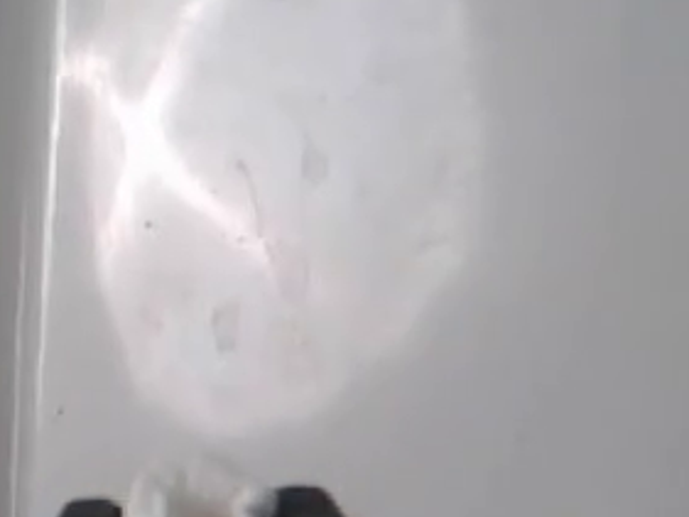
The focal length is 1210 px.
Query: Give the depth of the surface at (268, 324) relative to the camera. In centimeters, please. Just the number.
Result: 22.3
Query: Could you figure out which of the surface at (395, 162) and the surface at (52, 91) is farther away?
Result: surface at (52, 91)
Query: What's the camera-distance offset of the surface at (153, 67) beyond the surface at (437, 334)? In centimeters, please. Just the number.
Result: 3.3
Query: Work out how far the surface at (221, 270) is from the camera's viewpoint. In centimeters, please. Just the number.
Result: 22.9
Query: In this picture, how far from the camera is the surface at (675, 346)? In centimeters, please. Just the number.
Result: 18.8
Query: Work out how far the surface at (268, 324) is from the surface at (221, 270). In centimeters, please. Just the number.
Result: 1.5
